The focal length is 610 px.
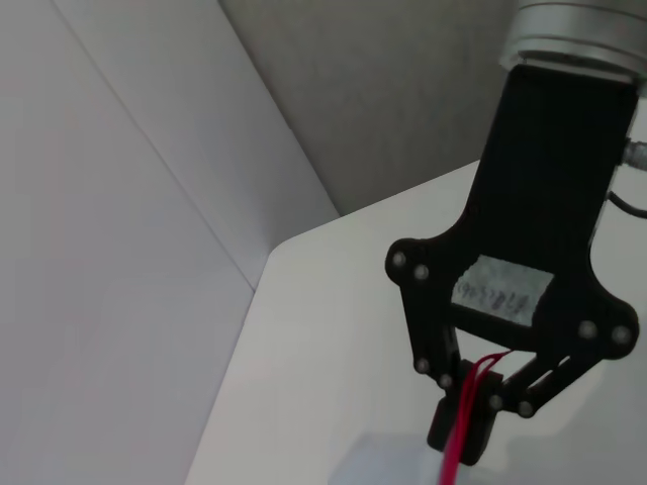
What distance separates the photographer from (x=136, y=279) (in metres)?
0.291

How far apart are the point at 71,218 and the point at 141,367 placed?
0.072m

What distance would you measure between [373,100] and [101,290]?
280 mm

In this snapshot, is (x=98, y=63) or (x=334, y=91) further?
(x=334, y=91)

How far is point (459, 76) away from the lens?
0.446 meters

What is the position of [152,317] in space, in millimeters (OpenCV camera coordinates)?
(-78, 34, 291)

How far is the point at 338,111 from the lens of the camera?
488mm

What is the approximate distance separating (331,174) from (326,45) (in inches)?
4.59

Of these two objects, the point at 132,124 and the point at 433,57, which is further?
the point at 433,57

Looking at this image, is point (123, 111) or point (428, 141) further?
point (428, 141)

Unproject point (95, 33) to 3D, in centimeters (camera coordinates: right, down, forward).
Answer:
(-10.9, -10.4, 30.6)

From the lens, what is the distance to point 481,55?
43.1cm

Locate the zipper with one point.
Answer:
(451,462)

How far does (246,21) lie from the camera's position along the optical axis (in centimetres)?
45.3

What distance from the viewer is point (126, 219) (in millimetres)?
296

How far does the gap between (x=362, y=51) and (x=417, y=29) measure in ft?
0.139

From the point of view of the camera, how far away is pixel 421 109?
47.1 centimetres

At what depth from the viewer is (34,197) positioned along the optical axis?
0.250 meters
